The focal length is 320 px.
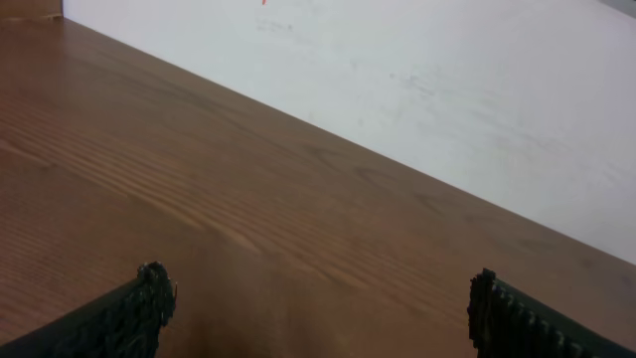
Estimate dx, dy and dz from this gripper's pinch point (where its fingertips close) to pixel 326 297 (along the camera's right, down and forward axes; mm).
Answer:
(6, 76, 204)

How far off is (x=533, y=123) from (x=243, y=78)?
0.51m

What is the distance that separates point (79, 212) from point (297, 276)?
0.20 m

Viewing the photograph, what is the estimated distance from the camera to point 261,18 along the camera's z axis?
527 mm

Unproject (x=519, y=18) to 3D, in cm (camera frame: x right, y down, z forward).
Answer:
(30.0, -24.3, 48.2)

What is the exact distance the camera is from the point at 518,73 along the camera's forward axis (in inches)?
20.34

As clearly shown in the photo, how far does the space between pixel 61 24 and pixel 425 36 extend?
60.7cm

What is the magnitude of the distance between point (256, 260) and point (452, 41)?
44.7cm

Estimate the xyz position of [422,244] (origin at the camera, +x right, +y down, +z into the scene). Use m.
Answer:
(0.136, 0.086, 0.429)

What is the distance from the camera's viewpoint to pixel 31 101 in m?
0.36

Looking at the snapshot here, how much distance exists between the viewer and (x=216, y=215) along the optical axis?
32.9 cm

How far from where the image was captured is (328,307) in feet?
0.96

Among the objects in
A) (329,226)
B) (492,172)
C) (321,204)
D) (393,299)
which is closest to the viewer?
(393,299)

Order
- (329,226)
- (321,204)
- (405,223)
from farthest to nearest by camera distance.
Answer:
(405,223), (321,204), (329,226)

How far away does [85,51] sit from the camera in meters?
0.50

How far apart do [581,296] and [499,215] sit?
17.3cm

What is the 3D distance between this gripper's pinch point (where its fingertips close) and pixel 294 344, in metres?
0.18

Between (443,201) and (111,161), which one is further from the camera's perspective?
(443,201)

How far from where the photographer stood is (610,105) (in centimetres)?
52.3

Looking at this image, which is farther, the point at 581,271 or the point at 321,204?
the point at 581,271

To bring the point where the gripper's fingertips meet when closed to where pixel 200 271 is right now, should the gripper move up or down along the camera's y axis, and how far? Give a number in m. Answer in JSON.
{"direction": "down", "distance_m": 0.044}

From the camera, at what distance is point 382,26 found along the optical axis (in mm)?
510

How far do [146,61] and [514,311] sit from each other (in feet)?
2.08

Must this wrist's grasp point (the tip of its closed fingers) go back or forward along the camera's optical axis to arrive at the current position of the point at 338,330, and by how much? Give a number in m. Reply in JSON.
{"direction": "forward", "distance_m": 0.182}

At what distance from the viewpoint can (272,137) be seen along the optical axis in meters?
0.50

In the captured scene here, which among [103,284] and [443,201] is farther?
[443,201]

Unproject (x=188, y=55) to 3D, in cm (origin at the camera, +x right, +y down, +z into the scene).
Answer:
(-23.5, -22.0, 57.0)
